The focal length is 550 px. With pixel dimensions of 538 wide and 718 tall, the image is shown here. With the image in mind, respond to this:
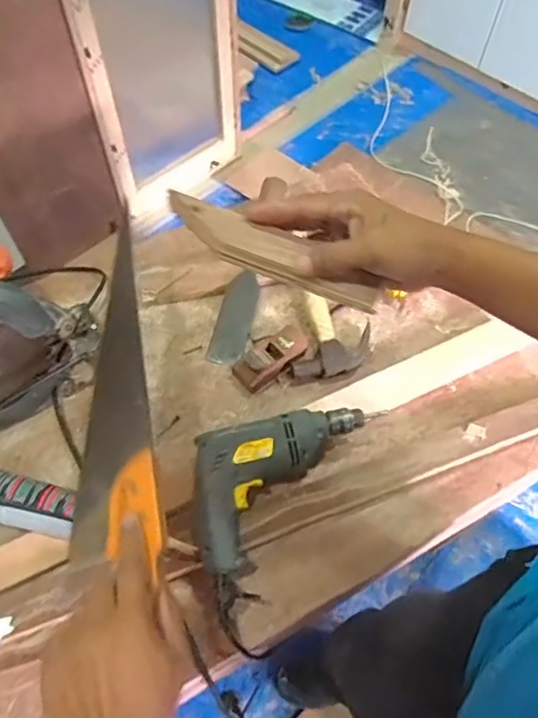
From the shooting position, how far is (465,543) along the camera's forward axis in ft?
4.61

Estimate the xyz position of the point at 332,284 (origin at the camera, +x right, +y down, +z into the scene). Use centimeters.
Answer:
(5.1, -6.1, 44.9)

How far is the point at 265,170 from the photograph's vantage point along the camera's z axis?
2.06 meters

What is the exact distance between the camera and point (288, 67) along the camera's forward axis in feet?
8.12

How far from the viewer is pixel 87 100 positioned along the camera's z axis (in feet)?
4.94

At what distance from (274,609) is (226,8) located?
1.75 metres

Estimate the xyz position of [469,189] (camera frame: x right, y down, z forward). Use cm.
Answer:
(74.7, -62.9, 204.9)

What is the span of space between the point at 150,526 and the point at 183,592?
0.787 feet

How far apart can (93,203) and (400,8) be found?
1722mm

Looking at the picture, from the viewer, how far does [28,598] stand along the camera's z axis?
0.61 m

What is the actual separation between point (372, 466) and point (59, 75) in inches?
52.37

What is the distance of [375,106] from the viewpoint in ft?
7.38

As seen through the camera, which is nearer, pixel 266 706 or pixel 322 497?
pixel 322 497

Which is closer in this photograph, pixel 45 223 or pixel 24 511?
pixel 24 511

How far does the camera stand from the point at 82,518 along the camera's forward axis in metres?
0.47

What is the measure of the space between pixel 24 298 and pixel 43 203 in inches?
43.90

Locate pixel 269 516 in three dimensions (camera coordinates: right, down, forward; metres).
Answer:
(0.000, 0.187, 0.654)

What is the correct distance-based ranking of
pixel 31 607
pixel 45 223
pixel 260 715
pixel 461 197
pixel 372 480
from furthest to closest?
pixel 461 197
pixel 45 223
pixel 260 715
pixel 372 480
pixel 31 607

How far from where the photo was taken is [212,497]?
0.63 m

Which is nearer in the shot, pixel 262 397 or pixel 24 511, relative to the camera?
pixel 24 511

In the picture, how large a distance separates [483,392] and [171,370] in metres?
0.44

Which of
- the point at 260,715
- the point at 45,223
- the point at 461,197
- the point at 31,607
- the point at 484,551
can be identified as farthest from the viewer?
the point at 461,197

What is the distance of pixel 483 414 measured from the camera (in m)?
0.76
